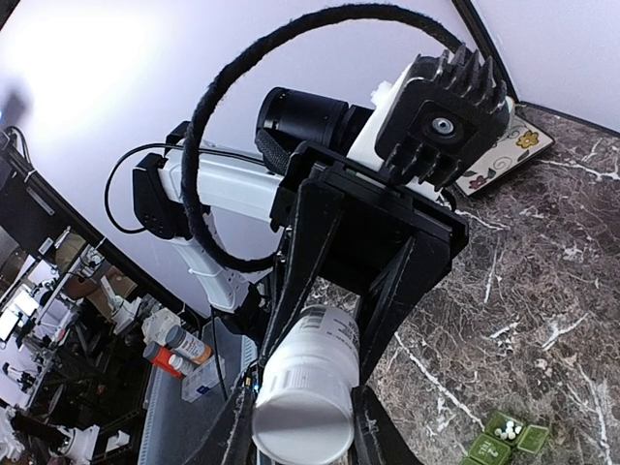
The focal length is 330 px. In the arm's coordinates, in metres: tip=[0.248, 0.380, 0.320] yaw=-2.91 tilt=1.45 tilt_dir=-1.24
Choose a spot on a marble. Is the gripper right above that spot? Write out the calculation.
Marble: pixel (515, 334)
Where the gripper would land: (302, 401)
Gap right in the picture ≈ 0.090 m
Gap up in the picture ≈ 0.161 m
Picture right, in the arm's axes = (cos(yaw), sin(yaw)) = (cos(-2.91), sin(-2.91)) = (-0.973, -0.230)
Picture up, in the arm's axes = (-sin(yaw), cos(yaw)) = (0.230, -0.973)
Move = gap right * picture right + gap up * picture up = 0.090 * (-0.973, -0.230) + 0.161 * (0.230, -0.973) = (-0.051, -0.177) m
Target = tip + move = (0.248, 0.380) + (-0.051, -0.177) = (0.197, 0.203) m
Length of the move = sqrt((-0.051)^2 + (-0.177)^2) = 0.184 m
Lined up (within 0.02 m)? 0.184 >= 0.02, so no
